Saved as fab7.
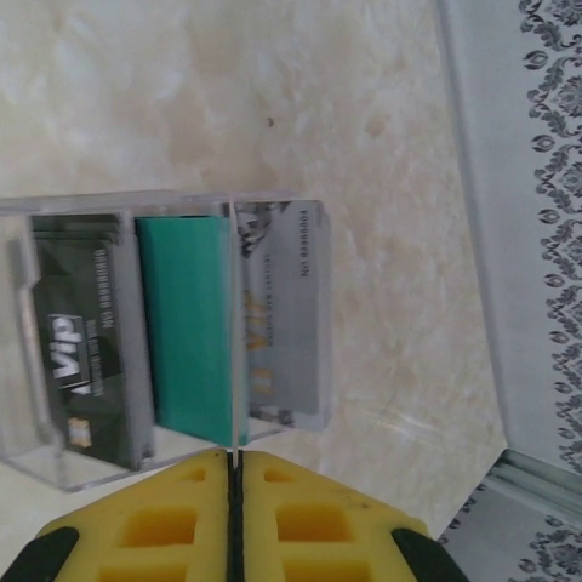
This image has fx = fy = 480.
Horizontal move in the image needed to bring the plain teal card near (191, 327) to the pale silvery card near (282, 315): right.
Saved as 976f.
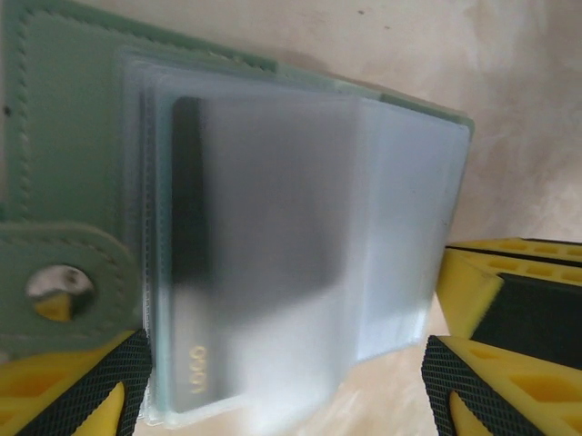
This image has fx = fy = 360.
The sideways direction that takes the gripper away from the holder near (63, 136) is right.
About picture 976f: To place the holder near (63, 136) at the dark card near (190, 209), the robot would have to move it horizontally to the right in the image.
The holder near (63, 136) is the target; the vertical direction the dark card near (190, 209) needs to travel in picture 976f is up.
